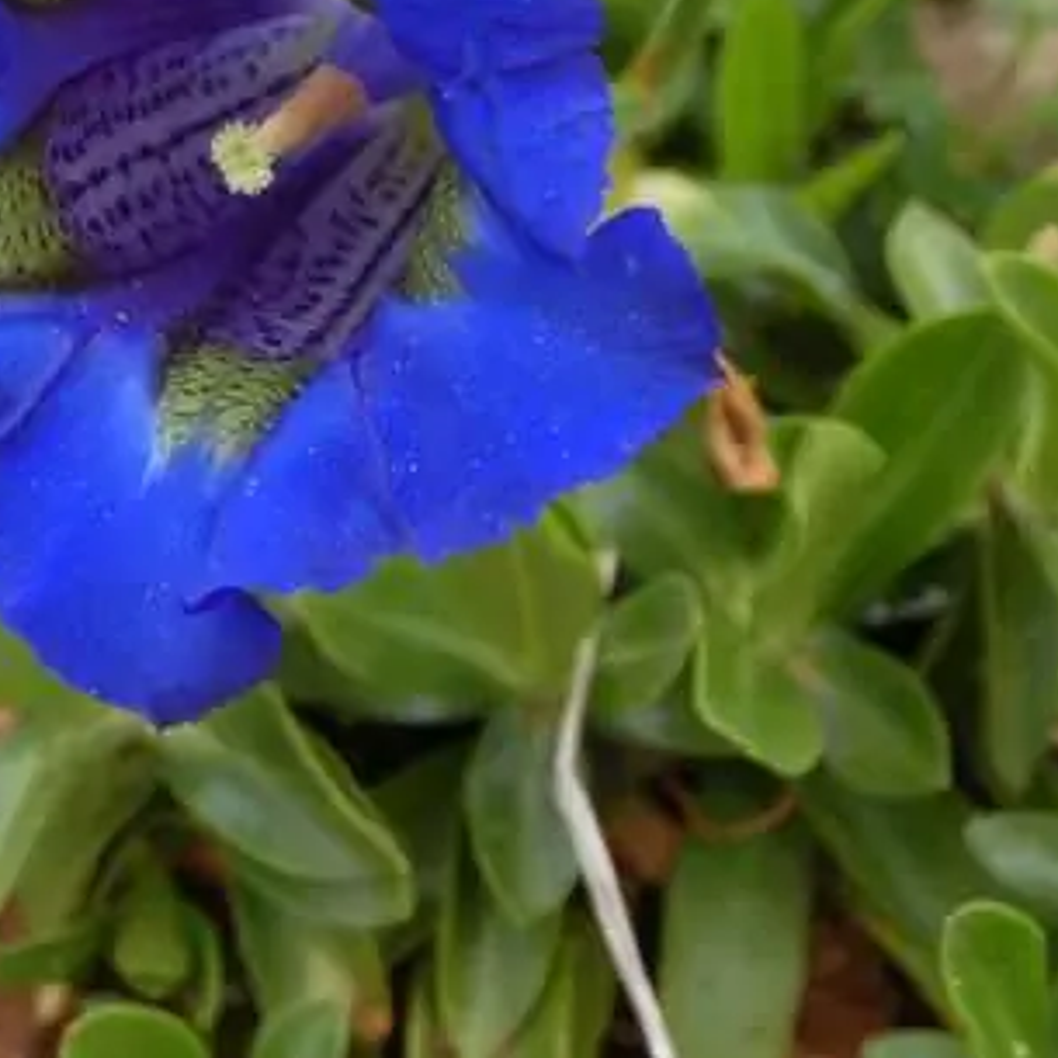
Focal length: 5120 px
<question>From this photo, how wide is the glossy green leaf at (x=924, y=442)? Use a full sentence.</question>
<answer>In reality, the glossy green leaf at (x=924, y=442) is 0.008 meters wide.</answer>
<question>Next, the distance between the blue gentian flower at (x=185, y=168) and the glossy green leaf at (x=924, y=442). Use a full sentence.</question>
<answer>The distance of the blue gentian flower at (x=185, y=168) from the glossy green leaf at (x=924, y=442) is about 0.039 meters.</answer>
